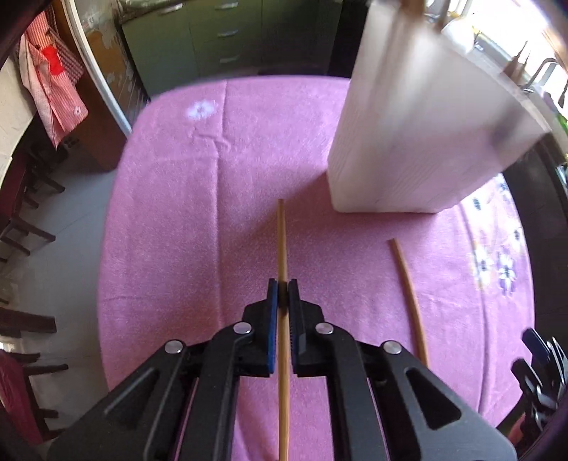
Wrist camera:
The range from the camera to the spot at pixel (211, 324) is 147 mm.
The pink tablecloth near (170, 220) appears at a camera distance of 174 mm.
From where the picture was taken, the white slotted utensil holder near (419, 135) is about 84 mm away.
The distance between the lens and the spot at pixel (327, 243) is 173 mm.
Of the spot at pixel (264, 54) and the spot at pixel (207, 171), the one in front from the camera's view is the spot at pixel (207, 171).
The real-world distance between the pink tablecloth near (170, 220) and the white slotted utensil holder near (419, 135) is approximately 191 mm.
